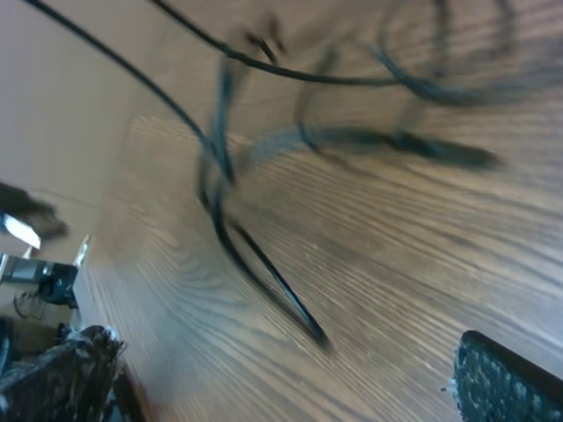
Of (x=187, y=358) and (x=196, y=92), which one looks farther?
(x=196, y=92)

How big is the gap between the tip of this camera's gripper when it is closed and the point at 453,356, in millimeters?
161

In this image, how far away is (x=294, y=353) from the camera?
307 millimetres

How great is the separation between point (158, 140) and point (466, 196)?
592mm

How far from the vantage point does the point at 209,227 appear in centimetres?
46.7

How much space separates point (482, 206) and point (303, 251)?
6.03 inches

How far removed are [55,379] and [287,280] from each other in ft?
0.893

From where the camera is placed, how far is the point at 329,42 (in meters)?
0.385

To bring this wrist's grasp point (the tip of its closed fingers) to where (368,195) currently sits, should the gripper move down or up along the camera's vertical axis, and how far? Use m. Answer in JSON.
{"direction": "up", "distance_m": 0.047}

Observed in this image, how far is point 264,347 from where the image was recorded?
33.6cm

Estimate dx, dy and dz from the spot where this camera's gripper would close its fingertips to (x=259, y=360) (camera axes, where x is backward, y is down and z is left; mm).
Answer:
(-241, 97, 21)

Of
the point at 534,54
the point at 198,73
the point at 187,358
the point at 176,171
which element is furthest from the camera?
the point at 198,73

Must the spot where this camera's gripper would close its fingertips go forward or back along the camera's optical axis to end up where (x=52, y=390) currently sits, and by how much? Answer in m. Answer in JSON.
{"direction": "back", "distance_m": 0.026}

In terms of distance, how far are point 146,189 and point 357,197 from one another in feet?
1.580

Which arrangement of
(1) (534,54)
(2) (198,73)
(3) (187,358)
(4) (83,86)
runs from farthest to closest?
(4) (83,86), (2) (198,73), (3) (187,358), (1) (534,54)

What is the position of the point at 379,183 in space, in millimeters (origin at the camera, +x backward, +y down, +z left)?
(-289, -21, -75)

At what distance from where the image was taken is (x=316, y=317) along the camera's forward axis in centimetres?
30.0

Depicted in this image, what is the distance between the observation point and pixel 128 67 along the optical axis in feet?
2.778

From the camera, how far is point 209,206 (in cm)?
48.2

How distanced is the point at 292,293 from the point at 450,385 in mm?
147

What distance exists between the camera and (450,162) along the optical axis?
248 mm

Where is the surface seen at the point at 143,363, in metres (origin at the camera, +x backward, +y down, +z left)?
(-0.502, 0.201, 0.180)

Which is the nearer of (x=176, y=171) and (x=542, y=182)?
(x=542, y=182)

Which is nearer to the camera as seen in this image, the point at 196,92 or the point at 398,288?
the point at 398,288

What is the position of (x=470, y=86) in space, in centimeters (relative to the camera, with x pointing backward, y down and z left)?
(-25.1, -8.4, -12.8)

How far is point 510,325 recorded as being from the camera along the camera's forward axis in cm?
19.7

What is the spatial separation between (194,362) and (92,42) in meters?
0.709
